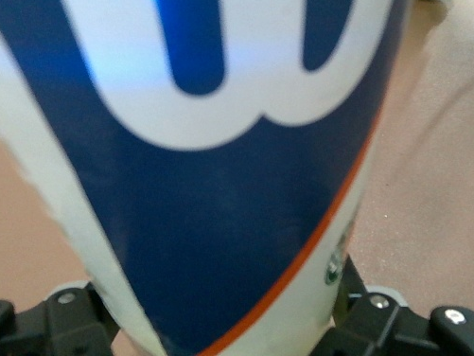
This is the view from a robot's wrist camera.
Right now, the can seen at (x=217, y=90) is 12.3 cm from the gripper tips.
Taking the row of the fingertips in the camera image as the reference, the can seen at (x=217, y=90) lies above it.
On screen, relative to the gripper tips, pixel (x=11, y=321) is lower.
